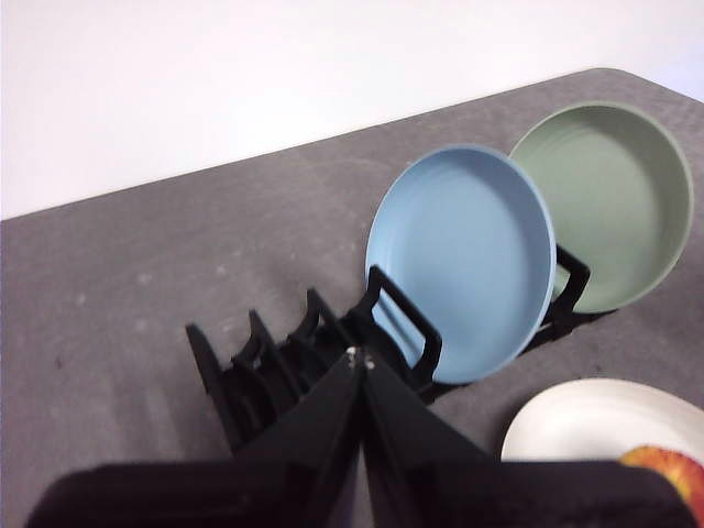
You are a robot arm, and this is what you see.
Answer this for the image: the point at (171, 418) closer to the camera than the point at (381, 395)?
nope

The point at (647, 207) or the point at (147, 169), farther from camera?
the point at (147, 169)

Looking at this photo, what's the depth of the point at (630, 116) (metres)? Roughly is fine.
~0.46 m

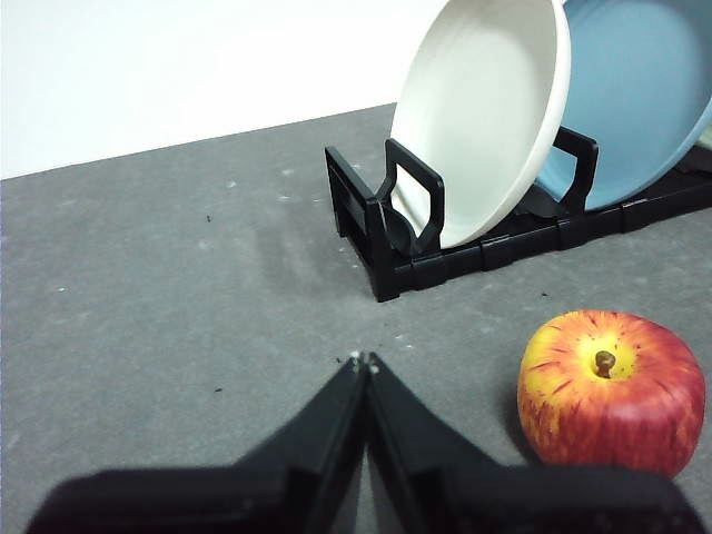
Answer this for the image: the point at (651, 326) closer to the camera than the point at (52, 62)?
yep

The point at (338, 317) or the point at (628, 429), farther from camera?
the point at (338, 317)

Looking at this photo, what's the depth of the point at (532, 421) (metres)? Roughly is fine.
~0.21 m

